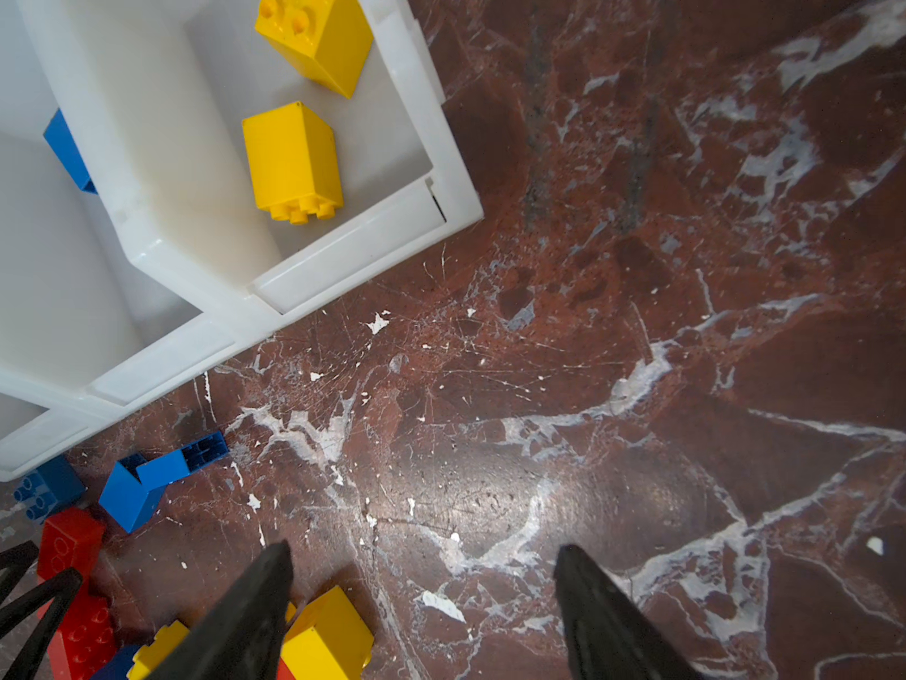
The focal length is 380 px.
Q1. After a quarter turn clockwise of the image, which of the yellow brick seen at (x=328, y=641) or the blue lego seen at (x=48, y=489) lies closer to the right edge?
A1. the blue lego

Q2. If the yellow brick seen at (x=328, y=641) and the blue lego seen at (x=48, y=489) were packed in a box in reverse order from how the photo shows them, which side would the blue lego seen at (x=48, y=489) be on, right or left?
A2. right

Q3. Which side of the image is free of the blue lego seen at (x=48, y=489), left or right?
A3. right

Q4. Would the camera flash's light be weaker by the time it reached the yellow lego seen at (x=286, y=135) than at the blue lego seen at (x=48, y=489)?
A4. no

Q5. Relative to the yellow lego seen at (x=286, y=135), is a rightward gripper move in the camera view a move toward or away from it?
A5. away from

